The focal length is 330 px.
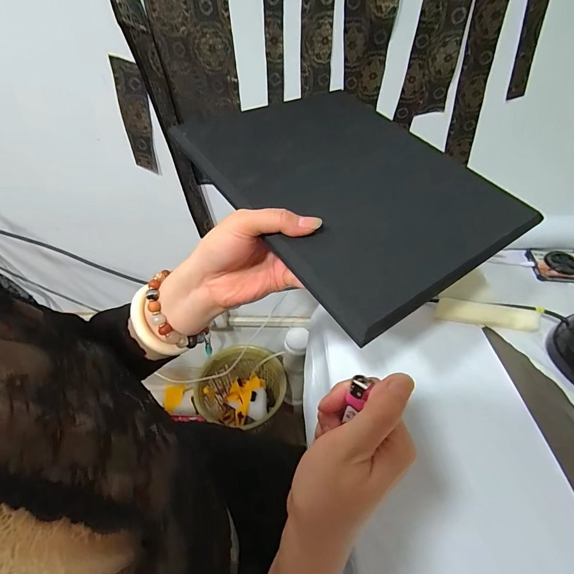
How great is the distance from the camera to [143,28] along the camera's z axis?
1.488ft

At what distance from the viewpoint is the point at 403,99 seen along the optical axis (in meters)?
0.510

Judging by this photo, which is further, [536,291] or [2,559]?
[536,291]

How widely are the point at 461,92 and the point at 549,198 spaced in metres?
0.297

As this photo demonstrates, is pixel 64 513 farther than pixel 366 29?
No

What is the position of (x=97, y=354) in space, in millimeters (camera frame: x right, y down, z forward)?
(-162, 58, 281)

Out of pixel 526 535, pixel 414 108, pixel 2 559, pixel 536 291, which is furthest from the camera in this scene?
pixel 536 291

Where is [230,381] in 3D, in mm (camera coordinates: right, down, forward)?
(-189, 317, 1092)

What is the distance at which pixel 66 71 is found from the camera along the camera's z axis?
23.51 inches

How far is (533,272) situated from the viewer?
59.9 cm

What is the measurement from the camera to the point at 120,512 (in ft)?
0.686

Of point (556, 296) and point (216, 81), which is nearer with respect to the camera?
point (216, 81)

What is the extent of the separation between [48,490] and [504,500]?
0.415m

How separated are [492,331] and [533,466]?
210 millimetres

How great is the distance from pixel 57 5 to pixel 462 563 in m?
0.903

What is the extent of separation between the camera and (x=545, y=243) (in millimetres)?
624

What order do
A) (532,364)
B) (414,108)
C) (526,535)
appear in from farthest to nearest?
(414,108) > (532,364) > (526,535)

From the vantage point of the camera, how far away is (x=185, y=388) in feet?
3.931

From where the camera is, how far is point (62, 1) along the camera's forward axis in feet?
1.630

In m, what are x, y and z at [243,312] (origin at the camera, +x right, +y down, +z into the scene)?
(-0.121, 0.069, 0.903)

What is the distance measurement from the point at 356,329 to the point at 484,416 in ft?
1.008

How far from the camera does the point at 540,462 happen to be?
35.9cm

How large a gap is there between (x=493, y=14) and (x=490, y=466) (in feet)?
1.865
